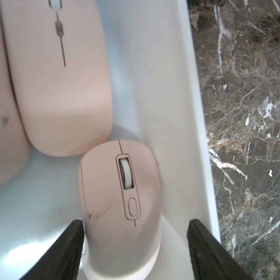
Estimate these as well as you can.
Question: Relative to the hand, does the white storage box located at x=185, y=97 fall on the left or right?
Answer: right

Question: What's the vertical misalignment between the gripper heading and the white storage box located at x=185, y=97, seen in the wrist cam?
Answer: 6.9 cm up

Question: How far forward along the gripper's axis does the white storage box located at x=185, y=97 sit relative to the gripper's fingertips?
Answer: around 2.3 cm

